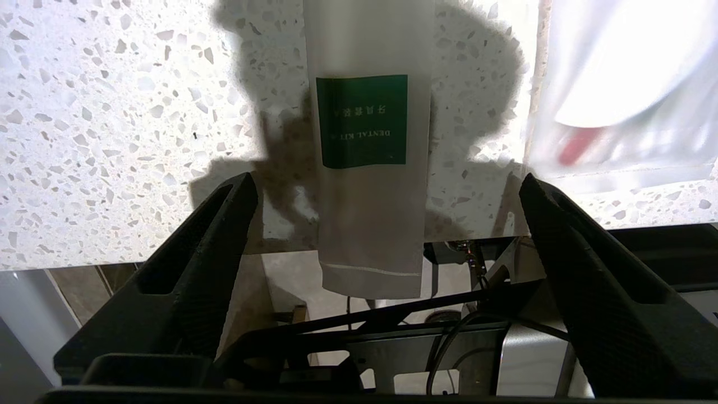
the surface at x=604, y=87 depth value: 115 mm.
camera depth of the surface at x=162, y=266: 95 mm.
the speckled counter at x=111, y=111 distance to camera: 122 mm.
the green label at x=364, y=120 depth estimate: 113 mm.
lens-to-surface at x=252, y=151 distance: 129 mm.
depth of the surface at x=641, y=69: 111 mm.
